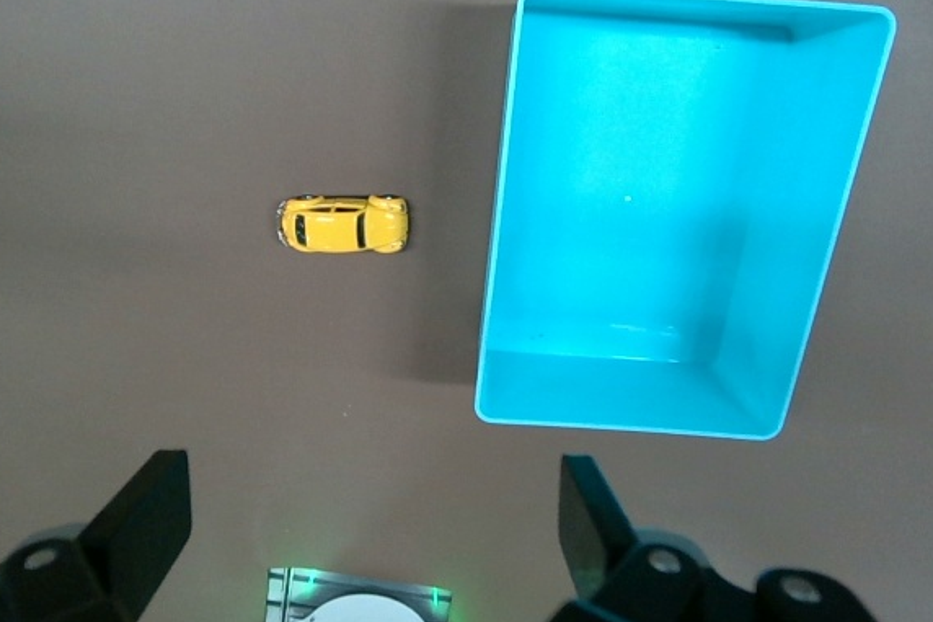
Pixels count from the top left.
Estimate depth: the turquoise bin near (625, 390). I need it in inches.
Depth: 20.7in.
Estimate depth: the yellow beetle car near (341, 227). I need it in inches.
Depth: 20.2in.
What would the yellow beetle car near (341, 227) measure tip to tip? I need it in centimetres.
It's 10.9cm long.
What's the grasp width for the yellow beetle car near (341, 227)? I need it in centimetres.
The yellow beetle car near (341, 227): about 4.8cm.
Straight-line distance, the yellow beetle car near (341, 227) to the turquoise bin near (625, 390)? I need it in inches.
About 10.7in apart.
